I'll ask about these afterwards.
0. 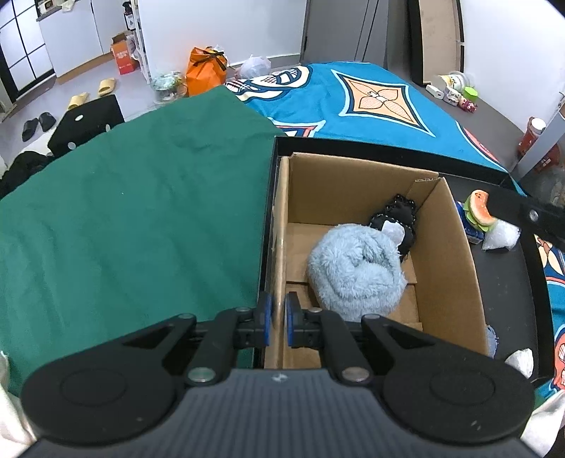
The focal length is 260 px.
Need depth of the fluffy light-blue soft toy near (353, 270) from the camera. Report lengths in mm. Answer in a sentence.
Measured from the camera, the fluffy light-blue soft toy near (353, 270) is 180 mm away.
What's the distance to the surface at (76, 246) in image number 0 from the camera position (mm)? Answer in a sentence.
Relative to the camera, the surface at (76, 246) in image number 0 sits at a depth of 264 mm.
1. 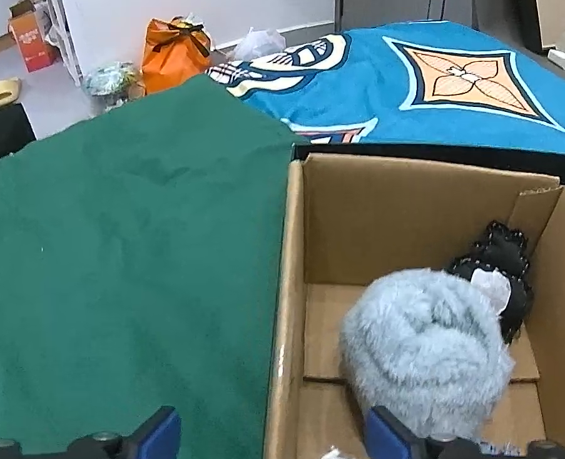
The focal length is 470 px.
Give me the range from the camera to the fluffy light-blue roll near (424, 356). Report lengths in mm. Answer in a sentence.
Judging by eye, the fluffy light-blue roll near (424, 356) is 176 mm from the camera.
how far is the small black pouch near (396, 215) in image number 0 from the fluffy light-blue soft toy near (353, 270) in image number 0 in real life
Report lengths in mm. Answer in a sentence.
Going straight from the fluffy light-blue soft toy near (353, 270) in image number 0 to the small black pouch near (396, 215) in image number 0 covers 97 mm.
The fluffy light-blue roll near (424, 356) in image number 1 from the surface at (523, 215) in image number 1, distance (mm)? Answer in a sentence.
The surface at (523, 215) in image number 1 lies at a distance from the fluffy light-blue roll near (424, 356) in image number 1 of about 117 mm.
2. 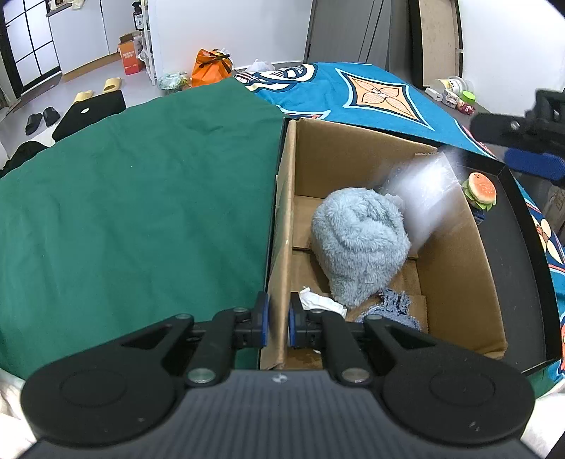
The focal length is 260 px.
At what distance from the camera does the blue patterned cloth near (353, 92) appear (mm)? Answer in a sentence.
The camera sees the blue patterned cloth near (353, 92) at a depth of 457 mm.
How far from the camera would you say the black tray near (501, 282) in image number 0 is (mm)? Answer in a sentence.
The distance between the lens and the black tray near (501, 282) in image number 0 is 257 mm.
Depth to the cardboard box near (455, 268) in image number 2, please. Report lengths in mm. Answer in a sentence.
The cardboard box near (455, 268) in image number 2 lies at roughly 182 mm from the camera.
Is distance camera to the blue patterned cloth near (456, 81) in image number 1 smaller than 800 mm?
Yes.
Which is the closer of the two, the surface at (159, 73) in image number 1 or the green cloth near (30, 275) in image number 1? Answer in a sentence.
Weighing the surface at (159, 73) in image number 1 against the green cloth near (30, 275) in image number 1 for camera distance, the nearer is the green cloth near (30, 275) in image number 1.
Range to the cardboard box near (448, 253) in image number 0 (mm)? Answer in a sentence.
The picture puts the cardboard box near (448, 253) in image number 0 at a depth of 195 mm.
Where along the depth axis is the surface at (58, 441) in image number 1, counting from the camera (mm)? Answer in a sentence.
The camera is separated from the surface at (58, 441) in image number 1 by 230 mm.
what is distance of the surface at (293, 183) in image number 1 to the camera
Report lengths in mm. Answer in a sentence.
The distance between the lens and the surface at (293, 183) in image number 1 is 219 mm.
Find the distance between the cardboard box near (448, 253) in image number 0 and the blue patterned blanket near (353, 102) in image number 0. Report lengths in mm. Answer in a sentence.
The direct distance between the cardboard box near (448, 253) in image number 0 and the blue patterned blanket near (353, 102) in image number 0 works out to 355 mm.
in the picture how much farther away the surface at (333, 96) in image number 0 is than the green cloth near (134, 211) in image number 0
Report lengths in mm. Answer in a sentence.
Relative to the camera, the surface at (333, 96) in image number 0 is deeper than the green cloth near (134, 211) in image number 0 by 142 mm.
